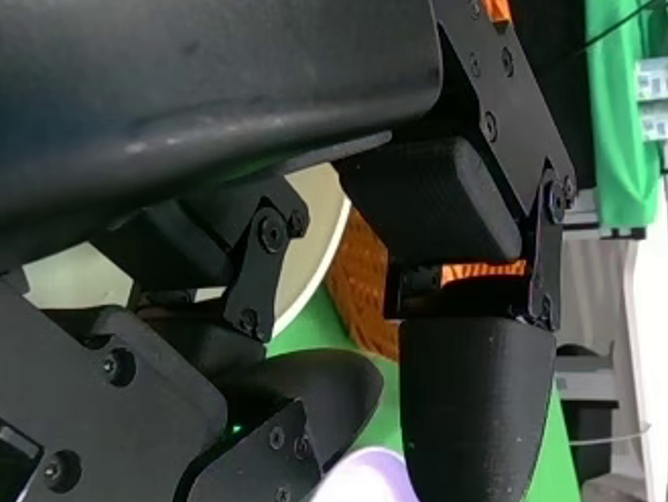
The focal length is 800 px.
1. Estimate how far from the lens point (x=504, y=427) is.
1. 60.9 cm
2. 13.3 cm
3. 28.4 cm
2.
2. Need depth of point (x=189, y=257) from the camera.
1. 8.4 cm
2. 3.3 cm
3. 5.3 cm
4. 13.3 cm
4.
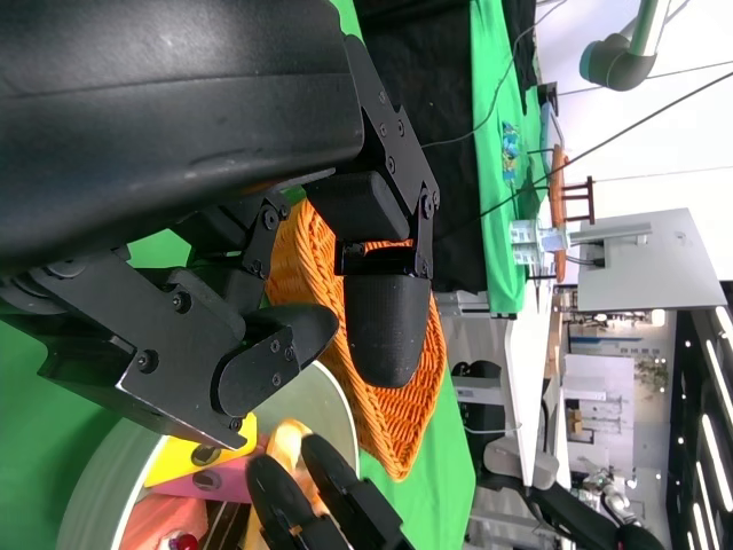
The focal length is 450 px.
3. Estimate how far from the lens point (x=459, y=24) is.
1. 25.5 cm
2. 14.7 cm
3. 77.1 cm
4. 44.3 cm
3.
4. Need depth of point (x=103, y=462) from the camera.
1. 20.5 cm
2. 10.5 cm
1.
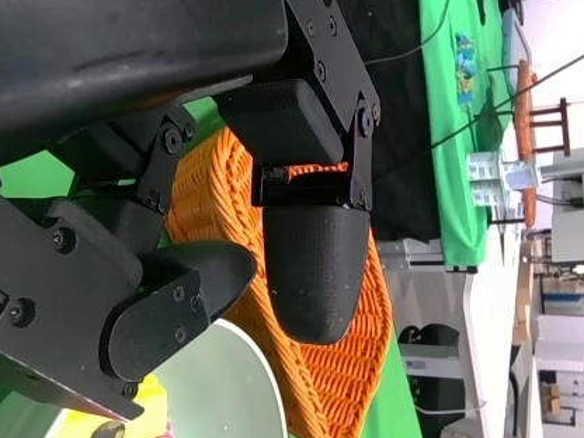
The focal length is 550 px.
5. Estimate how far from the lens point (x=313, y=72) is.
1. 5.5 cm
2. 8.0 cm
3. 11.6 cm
3.
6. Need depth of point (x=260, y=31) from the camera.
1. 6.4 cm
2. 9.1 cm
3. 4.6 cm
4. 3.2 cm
2.
